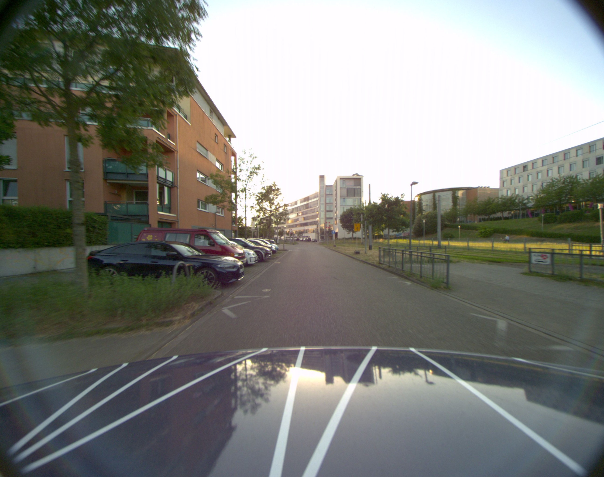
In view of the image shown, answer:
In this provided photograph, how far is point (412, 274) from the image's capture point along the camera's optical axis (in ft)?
28.7

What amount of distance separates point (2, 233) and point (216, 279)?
7.52 meters

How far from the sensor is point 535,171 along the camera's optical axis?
236 feet

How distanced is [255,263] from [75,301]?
8.24 meters

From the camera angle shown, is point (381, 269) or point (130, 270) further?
point (381, 269)

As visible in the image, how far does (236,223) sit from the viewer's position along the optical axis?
106ft

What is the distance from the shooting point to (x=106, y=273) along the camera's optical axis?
6242 mm

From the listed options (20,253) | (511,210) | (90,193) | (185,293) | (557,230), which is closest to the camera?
(185,293)

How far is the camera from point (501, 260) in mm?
12501

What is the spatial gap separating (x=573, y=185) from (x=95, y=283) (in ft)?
298

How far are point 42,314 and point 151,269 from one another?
2.57 m

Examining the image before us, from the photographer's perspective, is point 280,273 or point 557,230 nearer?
point 280,273

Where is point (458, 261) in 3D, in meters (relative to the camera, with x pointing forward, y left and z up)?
(12.37, -9.07, -1.19)

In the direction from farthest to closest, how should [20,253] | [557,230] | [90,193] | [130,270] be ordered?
[557,230] → [90,193] → [20,253] → [130,270]

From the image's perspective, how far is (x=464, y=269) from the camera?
9953 mm

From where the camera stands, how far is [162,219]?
15.2 m

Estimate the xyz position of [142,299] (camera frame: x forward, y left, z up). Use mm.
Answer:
(3989, 3025, -1094)

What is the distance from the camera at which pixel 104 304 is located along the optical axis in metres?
4.03

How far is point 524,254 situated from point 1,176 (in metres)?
34.9

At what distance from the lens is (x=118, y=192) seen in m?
15.3

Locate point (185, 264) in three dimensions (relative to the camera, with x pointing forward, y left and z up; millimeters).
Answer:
(6331, 3502, -708)

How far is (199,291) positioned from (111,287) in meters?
1.88

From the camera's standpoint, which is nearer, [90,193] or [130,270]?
[130,270]
